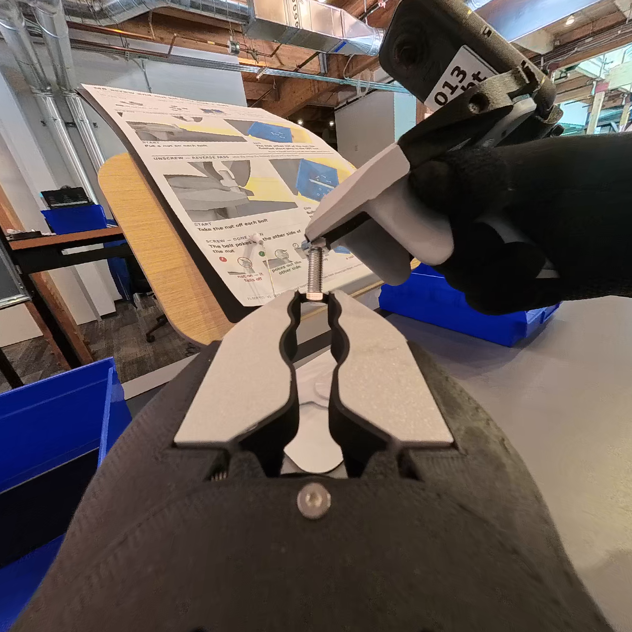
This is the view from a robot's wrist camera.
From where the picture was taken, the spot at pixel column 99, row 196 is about 3.344 m away.
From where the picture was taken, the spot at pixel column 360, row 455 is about 0.072 m away.
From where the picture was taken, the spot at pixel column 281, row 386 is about 0.076 m away.
